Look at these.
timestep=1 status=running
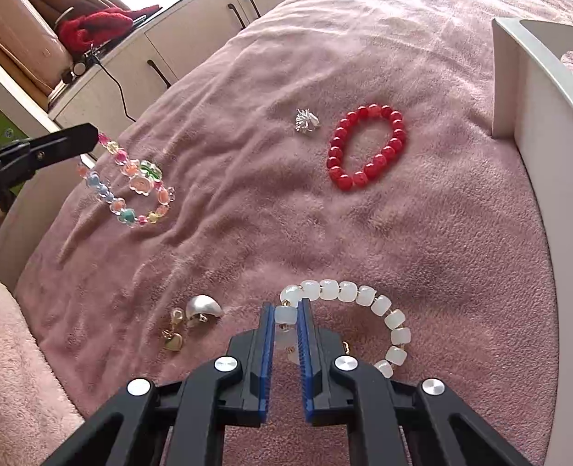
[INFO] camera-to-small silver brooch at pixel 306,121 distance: 21.4 cm.
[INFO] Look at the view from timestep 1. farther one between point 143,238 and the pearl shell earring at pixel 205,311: Point 143,238.
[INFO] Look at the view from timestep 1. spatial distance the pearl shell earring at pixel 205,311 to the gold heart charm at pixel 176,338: 3.3 cm.
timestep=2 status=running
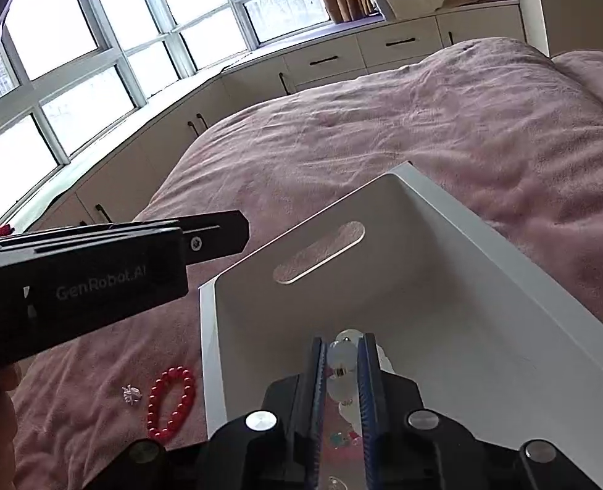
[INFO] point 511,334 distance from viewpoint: 18.9 cm.
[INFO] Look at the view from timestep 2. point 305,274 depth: 30.0 cm.
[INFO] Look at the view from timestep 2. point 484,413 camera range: 20.2 cm.
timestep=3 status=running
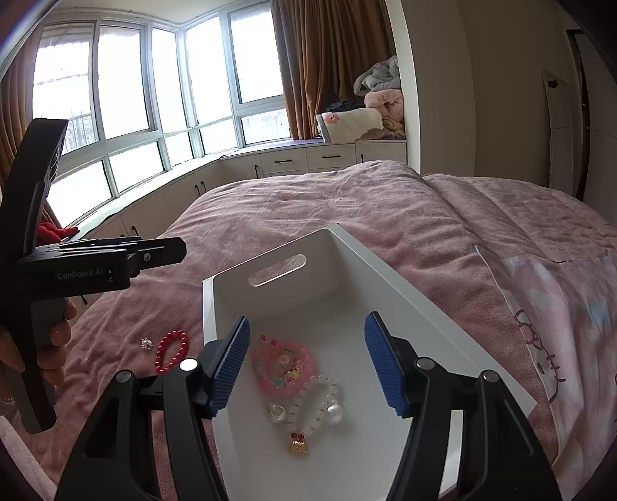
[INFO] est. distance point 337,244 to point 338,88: 195.0 cm.
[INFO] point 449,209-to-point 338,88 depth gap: 122.1 cm.
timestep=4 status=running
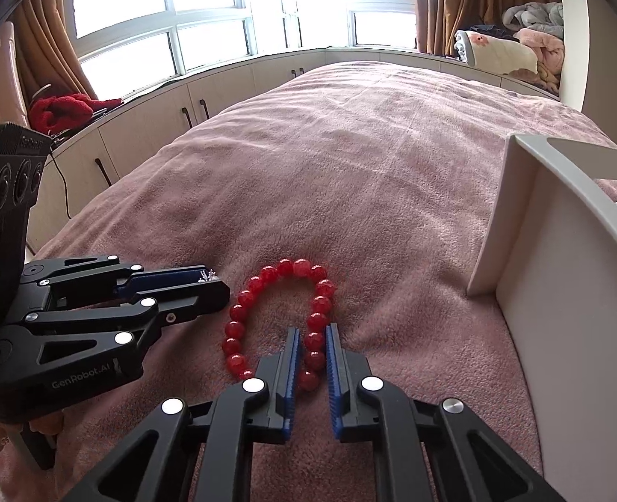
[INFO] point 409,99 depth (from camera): 32.1 cm.
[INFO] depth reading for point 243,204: 18.2 cm.
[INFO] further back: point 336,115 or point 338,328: Point 336,115.
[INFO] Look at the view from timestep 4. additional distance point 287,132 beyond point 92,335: 19.2 cm.
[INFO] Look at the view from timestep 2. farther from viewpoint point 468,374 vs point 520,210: Point 520,210.
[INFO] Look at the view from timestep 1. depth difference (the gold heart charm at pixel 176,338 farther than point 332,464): 7.2 cm.
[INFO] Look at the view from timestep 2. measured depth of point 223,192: 58.8 cm.
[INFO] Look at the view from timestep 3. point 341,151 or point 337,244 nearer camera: Point 337,244.
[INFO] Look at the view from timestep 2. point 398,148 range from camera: 48.4 cm.
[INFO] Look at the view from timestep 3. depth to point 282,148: 160.9 cm.
